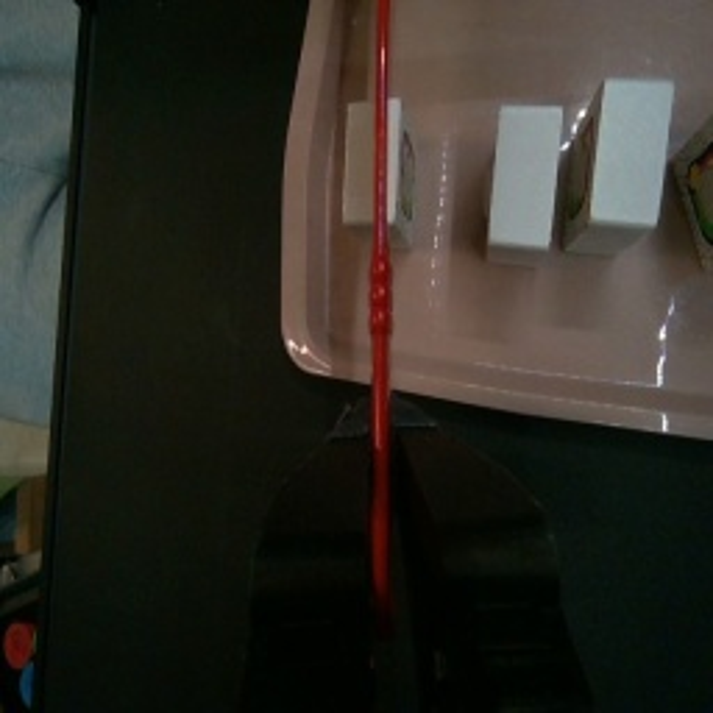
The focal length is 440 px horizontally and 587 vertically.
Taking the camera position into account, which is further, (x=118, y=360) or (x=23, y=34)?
(x=23, y=34)

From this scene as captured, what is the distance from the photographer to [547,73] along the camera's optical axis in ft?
0.620

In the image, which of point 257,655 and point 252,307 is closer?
point 257,655

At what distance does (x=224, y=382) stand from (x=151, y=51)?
0.489 ft

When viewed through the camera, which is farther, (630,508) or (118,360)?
(118,360)

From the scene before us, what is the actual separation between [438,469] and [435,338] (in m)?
0.104

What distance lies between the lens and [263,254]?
21.7cm

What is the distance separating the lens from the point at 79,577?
0.227 meters

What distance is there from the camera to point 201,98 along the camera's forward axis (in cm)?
23.3

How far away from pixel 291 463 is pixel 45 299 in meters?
0.288

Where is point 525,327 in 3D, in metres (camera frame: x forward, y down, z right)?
(0.183, -0.008, 0.069)

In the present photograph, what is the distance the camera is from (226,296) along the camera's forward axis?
219mm

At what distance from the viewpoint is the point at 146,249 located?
232 millimetres

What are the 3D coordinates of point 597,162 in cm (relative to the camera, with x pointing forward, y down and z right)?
(14.1, -4.7, 7.8)

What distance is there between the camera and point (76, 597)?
0.744 ft

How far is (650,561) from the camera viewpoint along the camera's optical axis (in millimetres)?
170

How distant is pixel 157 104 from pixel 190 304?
0.089 meters

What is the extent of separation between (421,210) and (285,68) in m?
0.094

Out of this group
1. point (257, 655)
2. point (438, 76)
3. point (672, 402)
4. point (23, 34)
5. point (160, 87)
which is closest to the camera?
point (257, 655)

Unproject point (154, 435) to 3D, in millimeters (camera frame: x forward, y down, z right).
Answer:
(223, 31, -105)

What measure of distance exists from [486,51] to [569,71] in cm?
3.6

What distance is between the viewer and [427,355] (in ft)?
0.625

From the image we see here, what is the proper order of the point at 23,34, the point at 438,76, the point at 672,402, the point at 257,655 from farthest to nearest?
the point at 23,34 > the point at 438,76 > the point at 672,402 > the point at 257,655
